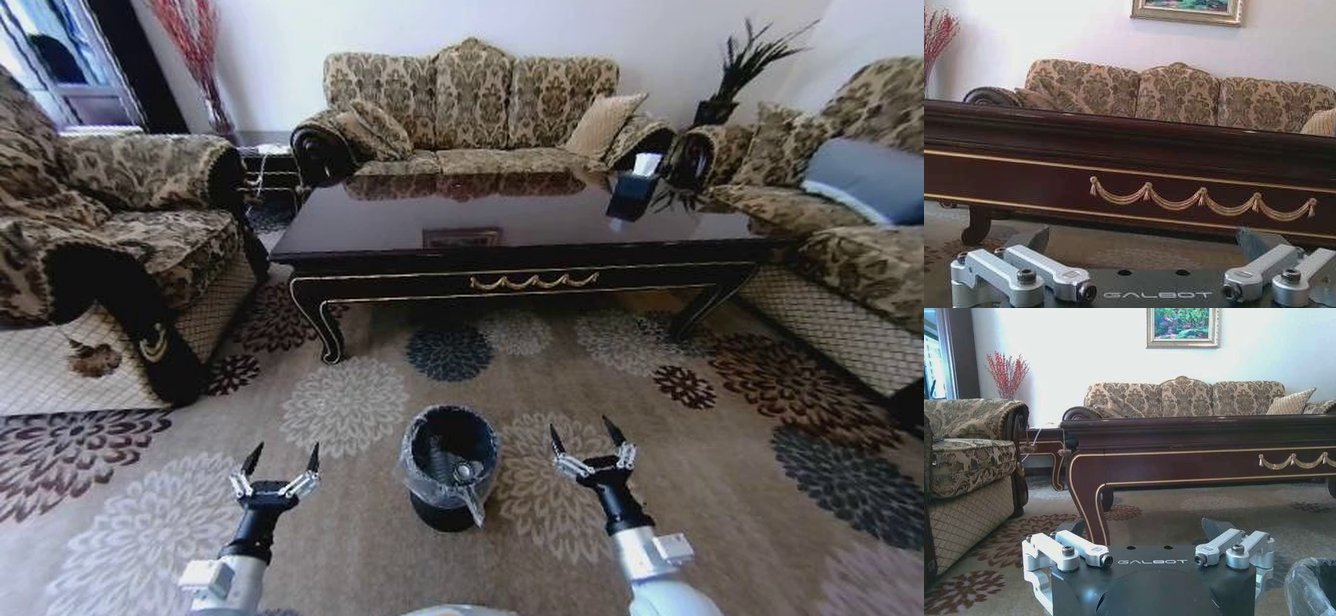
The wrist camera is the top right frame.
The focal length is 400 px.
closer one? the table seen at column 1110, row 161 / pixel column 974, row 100 The table seen at column 1110, row 161
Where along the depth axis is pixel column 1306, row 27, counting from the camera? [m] About 2.762 metres
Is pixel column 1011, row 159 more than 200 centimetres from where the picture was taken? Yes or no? No
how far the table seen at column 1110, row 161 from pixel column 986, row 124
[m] About 0.256 metres
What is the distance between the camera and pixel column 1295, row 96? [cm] About 247.9 centimetres
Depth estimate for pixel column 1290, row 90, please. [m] About 2.493 metres
